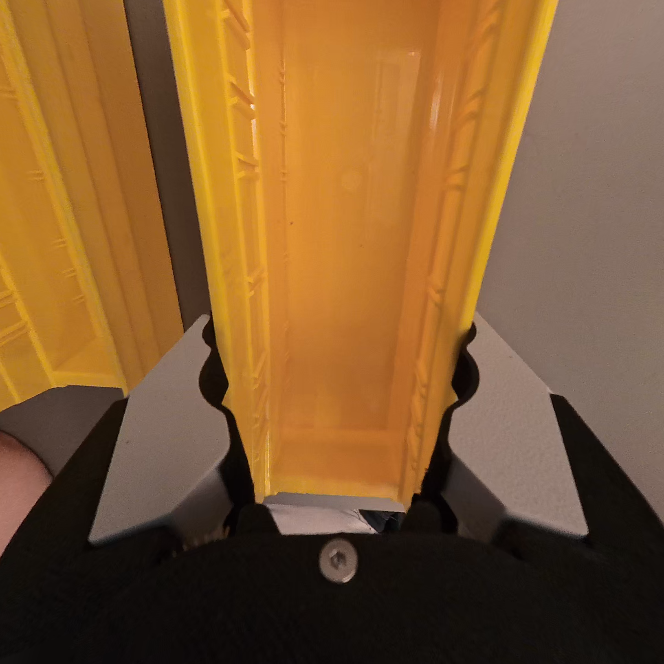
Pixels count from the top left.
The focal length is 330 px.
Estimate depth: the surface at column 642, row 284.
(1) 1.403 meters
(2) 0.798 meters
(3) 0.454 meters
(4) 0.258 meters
4
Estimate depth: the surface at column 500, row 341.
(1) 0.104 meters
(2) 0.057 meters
1
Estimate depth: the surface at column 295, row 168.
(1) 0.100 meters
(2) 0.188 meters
2
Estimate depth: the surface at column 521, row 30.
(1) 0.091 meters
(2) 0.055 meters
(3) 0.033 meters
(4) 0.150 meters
1
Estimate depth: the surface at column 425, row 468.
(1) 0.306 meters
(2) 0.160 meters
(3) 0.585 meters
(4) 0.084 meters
2
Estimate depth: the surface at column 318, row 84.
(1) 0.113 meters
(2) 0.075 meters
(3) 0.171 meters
3
